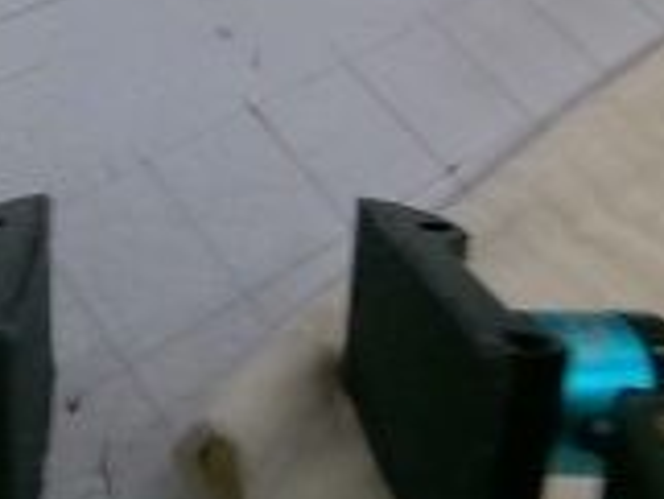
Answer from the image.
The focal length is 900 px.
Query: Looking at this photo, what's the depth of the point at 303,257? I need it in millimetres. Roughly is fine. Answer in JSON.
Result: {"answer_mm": 125}
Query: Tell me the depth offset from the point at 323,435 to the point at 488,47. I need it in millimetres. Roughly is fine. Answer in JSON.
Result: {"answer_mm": 62}
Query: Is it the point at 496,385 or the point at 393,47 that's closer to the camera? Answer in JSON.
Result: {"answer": "point at 496,385"}
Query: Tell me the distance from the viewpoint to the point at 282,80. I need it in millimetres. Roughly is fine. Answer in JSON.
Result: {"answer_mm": 140}
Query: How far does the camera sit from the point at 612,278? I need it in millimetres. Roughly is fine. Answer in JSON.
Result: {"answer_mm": 140}
